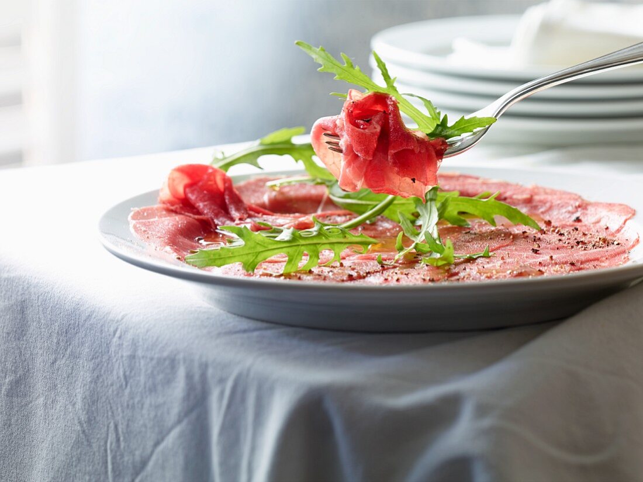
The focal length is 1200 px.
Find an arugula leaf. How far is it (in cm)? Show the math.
Pixel: (390, 89)
Endpoints: (295, 42), (473, 131)
Size in pixels = sqrt((473 - 295)^2 + (131 - 42)^2) = 199 px
Actual size ≈ 8.0 cm
Depth = focal length * actual size / size in pixels = 1200 * 8.0 / 199 = 48.2 cm
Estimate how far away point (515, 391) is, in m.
0.37
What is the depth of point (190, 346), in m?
0.40
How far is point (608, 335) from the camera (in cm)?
39.9
